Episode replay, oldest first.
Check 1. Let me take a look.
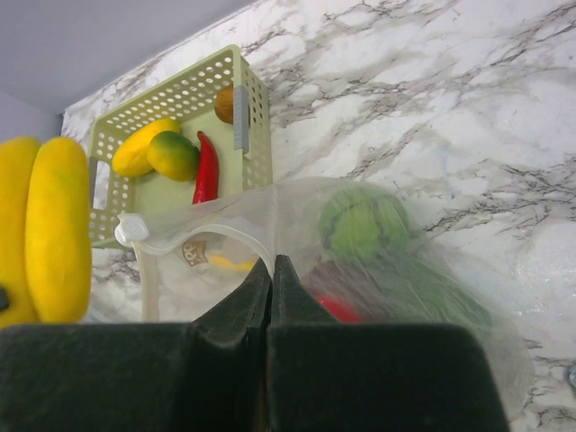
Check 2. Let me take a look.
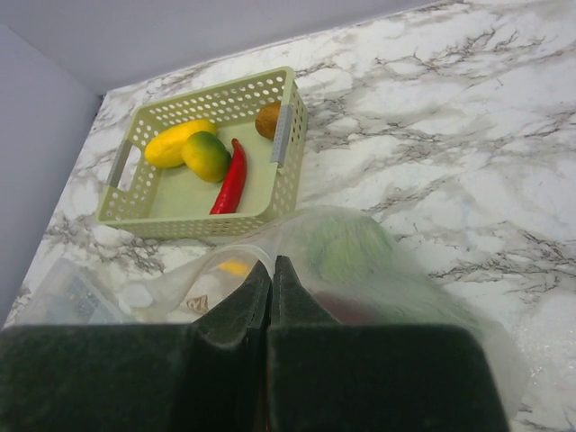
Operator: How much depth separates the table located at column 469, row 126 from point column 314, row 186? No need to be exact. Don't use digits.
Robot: Six centimetres.
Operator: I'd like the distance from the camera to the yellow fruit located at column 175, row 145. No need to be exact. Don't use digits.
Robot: Fifty-four centimetres.
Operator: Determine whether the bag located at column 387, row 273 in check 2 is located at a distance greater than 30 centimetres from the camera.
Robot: Yes.
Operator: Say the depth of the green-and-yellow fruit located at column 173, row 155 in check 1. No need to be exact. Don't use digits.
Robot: Forty-seven centimetres.
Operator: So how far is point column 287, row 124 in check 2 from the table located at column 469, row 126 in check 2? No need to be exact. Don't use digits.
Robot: Twenty-one centimetres.
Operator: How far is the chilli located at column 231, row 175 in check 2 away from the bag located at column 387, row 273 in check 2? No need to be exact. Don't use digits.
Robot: Twenty-five centimetres.
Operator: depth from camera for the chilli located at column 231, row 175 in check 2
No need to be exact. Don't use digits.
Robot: Forty-nine centimetres.
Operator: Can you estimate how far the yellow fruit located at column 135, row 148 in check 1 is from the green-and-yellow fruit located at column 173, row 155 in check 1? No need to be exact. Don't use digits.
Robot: Nine centimetres.
